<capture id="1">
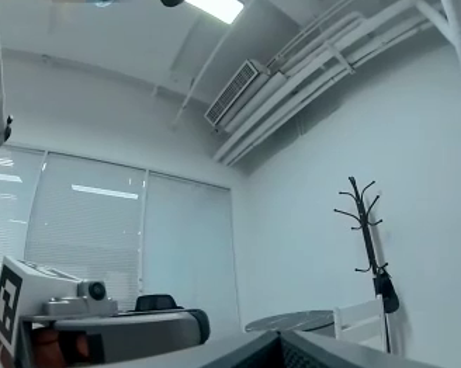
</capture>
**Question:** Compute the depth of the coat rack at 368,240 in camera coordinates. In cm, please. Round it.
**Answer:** Approximately 123 cm

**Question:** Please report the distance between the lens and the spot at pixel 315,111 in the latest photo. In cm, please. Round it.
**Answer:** Approximately 228 cm

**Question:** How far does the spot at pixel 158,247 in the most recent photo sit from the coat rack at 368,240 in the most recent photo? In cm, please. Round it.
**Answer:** Approximately 196 cm

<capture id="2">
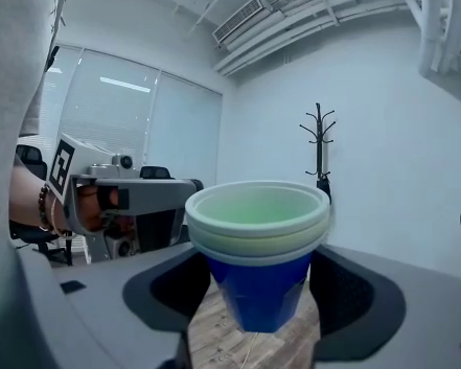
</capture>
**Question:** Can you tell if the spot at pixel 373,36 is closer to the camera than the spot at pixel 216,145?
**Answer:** Yes

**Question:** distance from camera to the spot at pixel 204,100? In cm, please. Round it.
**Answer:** Approximately 233 cm

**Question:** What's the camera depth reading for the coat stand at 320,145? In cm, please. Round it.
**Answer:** Approximately 132 cm

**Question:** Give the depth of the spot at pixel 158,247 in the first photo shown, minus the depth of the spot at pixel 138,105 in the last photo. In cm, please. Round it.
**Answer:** 38 cm

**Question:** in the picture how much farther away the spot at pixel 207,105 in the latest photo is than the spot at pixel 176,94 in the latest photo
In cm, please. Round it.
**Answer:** Approximately 33 cm

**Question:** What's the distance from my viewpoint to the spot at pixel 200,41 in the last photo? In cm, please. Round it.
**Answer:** Approximately 205 cm

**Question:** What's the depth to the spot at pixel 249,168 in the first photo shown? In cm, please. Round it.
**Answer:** Approximately 314 cm

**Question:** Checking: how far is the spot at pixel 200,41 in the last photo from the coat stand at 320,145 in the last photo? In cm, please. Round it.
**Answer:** Approximately 257 cm

